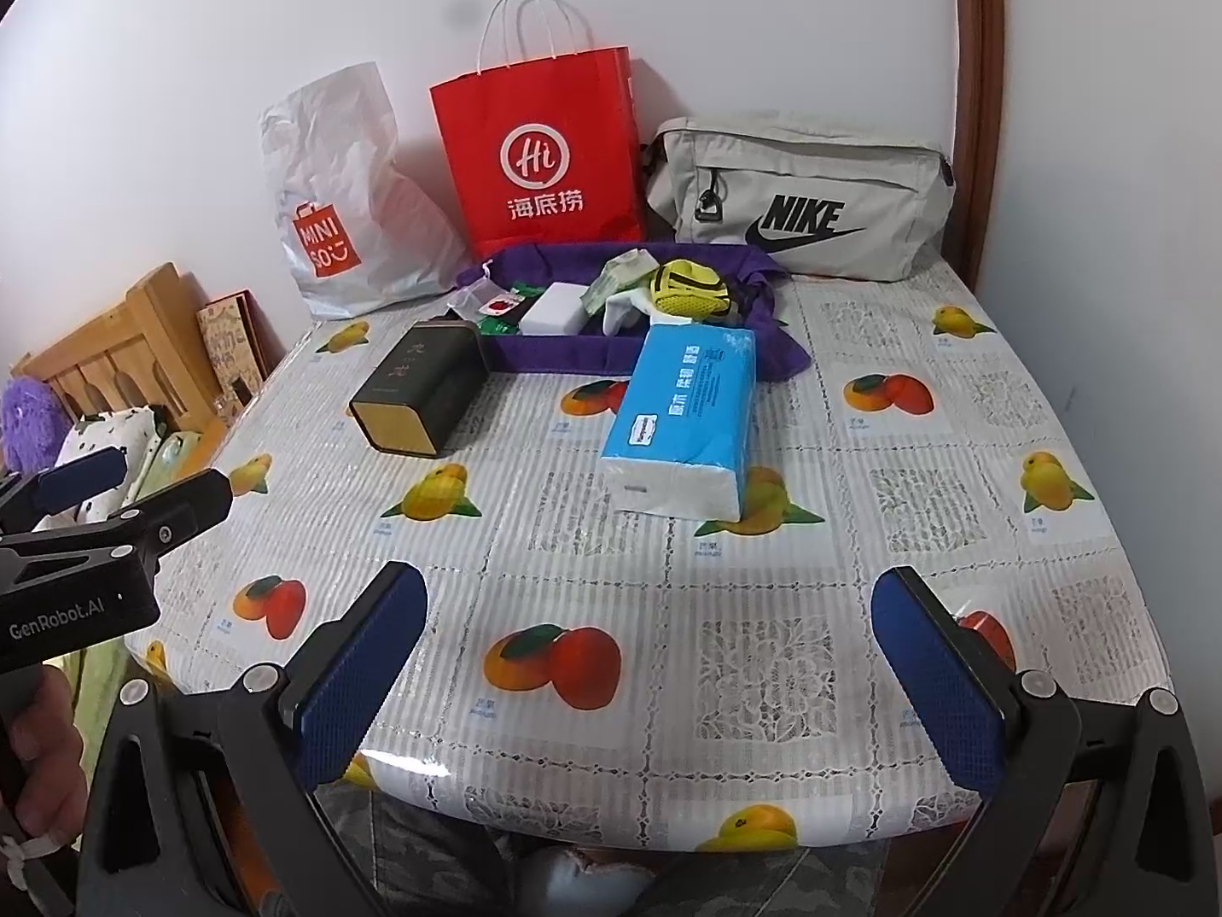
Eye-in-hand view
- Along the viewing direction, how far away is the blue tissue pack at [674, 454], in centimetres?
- I'd estimate 32.6 centimetres.
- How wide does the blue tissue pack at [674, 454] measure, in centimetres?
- 8.9 centimetres, roughly.
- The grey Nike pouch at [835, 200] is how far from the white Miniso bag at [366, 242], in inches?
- 21.8 inches or so.
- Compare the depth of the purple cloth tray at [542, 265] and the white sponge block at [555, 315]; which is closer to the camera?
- The white sponge block is nearer.
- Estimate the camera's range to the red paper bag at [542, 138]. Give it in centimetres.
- The camera is 54.9 centimetres from the red paper bag at [542, 138].
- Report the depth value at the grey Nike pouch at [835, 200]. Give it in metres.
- The depth is 0.532 metres.
